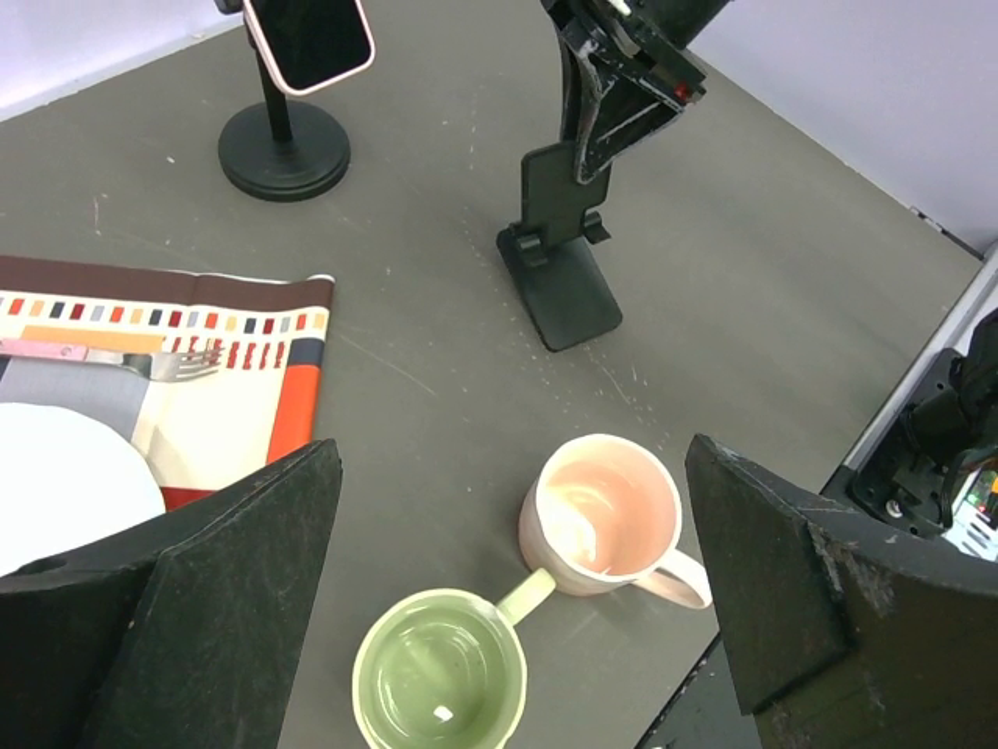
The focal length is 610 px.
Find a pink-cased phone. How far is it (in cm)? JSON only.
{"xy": [312, 39], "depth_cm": 39.4}
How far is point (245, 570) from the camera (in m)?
0.099
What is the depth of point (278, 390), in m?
0.443
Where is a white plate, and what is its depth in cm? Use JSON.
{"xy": [63, 500], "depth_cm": 37.8}
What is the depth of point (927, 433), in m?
0.480
